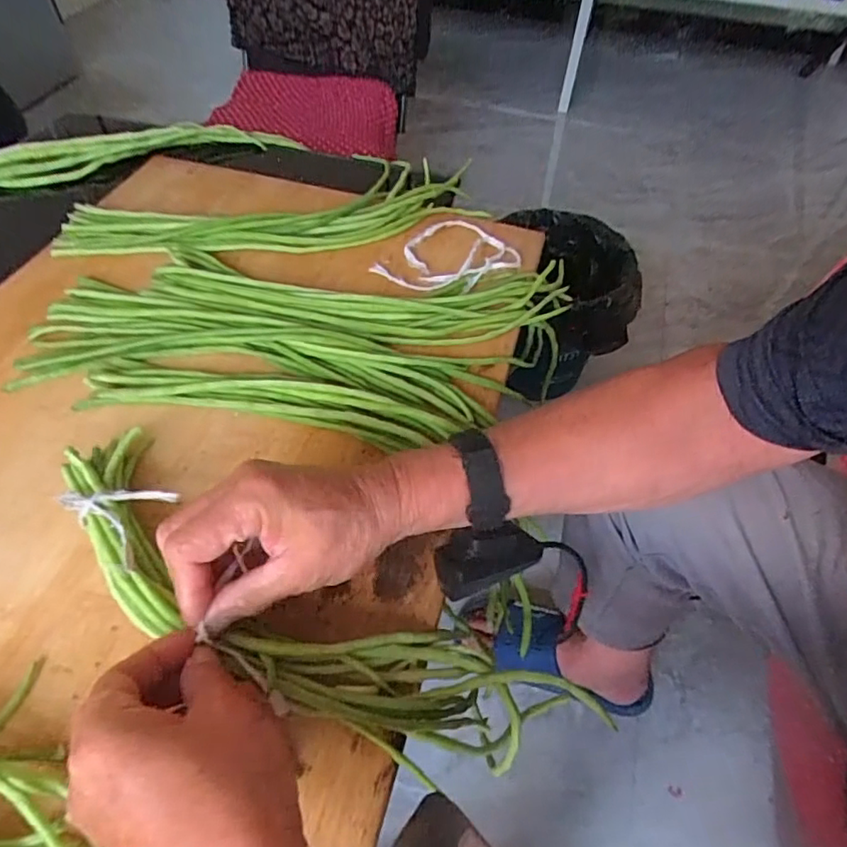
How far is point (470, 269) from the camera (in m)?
0.579
